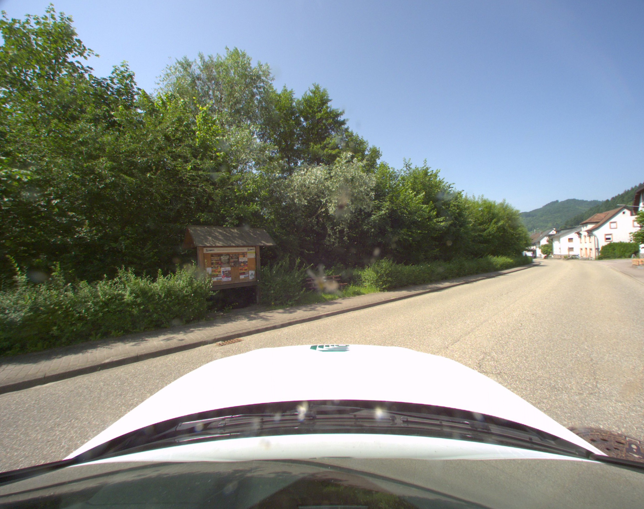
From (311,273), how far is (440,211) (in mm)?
11645

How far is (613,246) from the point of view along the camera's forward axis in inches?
2048

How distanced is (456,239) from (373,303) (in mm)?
16579

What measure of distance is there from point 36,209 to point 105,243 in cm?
154

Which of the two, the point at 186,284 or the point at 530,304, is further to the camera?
the point at 530,304

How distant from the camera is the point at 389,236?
14467mm

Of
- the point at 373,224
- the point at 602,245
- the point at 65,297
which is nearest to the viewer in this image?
the point at 65,297

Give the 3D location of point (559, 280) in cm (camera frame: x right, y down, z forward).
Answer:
(1519, 174, 1569)

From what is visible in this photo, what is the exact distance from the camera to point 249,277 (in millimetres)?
8341

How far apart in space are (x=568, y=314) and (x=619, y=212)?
77.8 m

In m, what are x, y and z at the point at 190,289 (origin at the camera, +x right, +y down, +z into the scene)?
(-3.38, 0.90, 5.98)

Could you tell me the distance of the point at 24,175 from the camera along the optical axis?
544 cm

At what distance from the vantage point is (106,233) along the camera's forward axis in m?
7.31

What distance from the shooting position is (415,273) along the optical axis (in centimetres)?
1340

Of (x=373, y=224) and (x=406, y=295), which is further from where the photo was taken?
(x=373, y=224)

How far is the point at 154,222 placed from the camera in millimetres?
7130

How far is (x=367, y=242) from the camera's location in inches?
546

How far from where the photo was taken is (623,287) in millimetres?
12071

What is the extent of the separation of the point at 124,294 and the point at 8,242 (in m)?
2.92

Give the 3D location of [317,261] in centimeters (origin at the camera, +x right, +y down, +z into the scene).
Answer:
(-54, 50, 1397)

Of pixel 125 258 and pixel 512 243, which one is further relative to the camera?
pixel 512 243

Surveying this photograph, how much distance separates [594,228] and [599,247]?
555cm

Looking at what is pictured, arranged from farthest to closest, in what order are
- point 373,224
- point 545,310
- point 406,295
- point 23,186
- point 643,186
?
point 643,186 → point 373,224 → point 406,295 → point 545,310 → point 23,186
